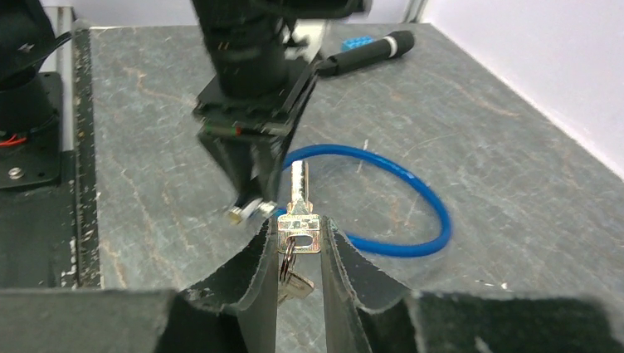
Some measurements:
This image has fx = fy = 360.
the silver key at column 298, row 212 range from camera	14.6 centimeters
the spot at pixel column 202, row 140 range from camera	28.5 centimeters
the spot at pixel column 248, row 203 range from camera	30.6 centimeters
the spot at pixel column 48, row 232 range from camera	31.5 centimeters
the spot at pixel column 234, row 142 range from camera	29.2 centimeters
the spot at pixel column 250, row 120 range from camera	25.7 centimeters
